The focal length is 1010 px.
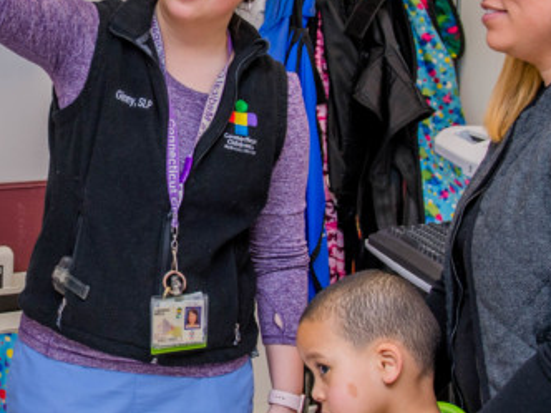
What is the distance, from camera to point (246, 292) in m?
1.73

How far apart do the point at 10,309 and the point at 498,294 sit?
4.48 ft

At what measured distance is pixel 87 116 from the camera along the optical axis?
1.56 meters

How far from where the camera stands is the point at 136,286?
155cm

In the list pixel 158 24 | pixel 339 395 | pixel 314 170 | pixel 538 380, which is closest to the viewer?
pixel 538 380

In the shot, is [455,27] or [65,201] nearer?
[65,201]

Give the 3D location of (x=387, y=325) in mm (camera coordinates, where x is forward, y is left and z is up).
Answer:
(1390, -146, -157)

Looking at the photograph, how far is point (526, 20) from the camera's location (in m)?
1.26

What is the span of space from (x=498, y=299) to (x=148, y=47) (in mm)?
669

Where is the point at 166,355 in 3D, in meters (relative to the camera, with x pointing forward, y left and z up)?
(1.59, 0.17, -0.23)

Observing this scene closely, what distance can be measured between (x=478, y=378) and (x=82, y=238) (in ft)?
2.02

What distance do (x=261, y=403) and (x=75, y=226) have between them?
3.74ft

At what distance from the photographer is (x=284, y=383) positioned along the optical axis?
5.76 feet

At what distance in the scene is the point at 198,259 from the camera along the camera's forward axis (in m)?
1.60

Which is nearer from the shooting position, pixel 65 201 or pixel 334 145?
pixel 65 201

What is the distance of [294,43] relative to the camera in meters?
2.88

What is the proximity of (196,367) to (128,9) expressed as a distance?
58 cm

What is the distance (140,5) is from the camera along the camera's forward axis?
5.29 feet

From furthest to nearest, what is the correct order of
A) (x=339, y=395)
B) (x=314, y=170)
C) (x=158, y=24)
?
(x=314, y=170), (x=158, y=24), (x=339, y=395)

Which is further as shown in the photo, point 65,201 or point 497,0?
point 65,201

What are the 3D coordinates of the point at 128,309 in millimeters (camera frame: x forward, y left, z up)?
(1546, 224, -157)

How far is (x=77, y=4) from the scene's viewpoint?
157cm

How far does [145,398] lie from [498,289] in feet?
2.00
